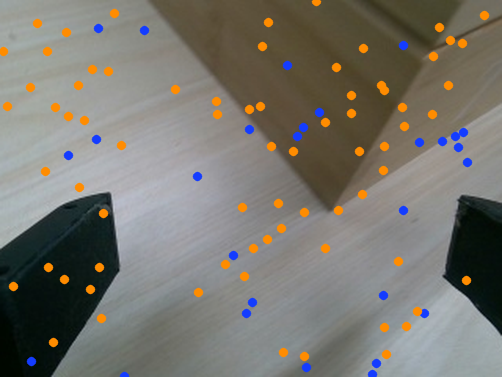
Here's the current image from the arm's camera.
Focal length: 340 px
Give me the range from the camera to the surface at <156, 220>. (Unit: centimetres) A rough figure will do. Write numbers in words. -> thirteen centimetres
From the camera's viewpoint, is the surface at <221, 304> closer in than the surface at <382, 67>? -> no
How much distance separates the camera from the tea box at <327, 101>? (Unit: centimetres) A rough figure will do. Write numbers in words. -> eleven centimetres
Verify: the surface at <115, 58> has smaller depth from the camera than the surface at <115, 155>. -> no
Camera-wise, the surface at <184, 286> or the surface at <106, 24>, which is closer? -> the surface at <184, 286>
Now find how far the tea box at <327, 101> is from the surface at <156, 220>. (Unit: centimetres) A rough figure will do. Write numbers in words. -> eight centimetres
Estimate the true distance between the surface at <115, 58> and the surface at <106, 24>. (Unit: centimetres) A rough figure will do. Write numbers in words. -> three centimetres
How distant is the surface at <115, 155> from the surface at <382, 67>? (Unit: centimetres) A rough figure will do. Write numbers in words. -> eleven centimetres
